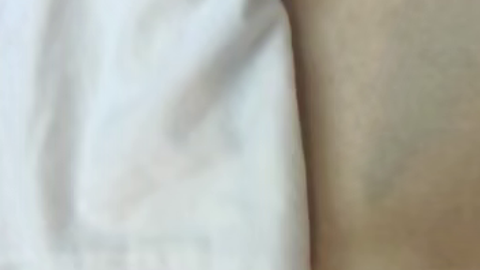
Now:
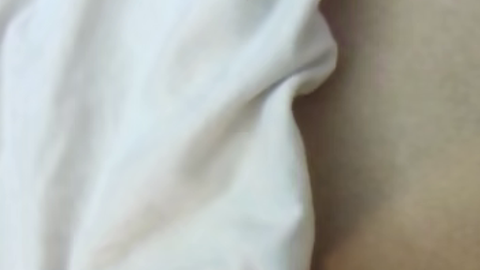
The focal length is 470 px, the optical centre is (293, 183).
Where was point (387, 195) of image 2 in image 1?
[340, 130]
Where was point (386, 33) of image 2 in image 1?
out of view
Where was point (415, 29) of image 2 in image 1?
out of view
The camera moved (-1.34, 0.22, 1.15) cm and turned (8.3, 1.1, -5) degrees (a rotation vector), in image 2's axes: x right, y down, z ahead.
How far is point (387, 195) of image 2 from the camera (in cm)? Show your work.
In image 1: (340, 130)
Lens distortion: small
Without the rotation = (340, 130) rotated by (-8.3, -1.1, 5) degrees = (332, 202)
Disparity in x = 332 − 387 = -55 px
Pixels from centre = 332 − 293 = 39 px
Depth = (focal length × move right − pixels from centre × move ahead) ÷ disparity = (470 × (-1.34) − 39 × 1.15) ÷ (-55) = (-629.8 − 44.85) ÷ (-55) = -674.65 ÷ (-55) = 12.3 cm
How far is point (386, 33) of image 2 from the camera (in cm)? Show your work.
In image 1: out of view, so can't triangulate
Depth ≈ 12.1 cm
